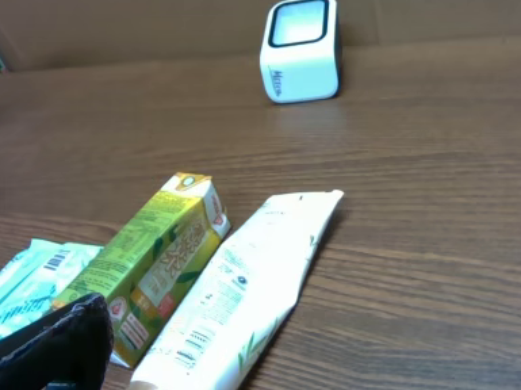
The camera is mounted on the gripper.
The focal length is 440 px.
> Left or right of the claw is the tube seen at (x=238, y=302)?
Hmm, left.
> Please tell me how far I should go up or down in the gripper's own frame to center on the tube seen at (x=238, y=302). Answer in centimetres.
It's 12.3 cm down.
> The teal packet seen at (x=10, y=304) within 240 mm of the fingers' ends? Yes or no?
No
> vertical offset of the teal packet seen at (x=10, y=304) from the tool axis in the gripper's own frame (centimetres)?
You'd move 15.8 cm down.
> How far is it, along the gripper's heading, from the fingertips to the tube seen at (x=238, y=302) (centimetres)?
13.8 cm or so.
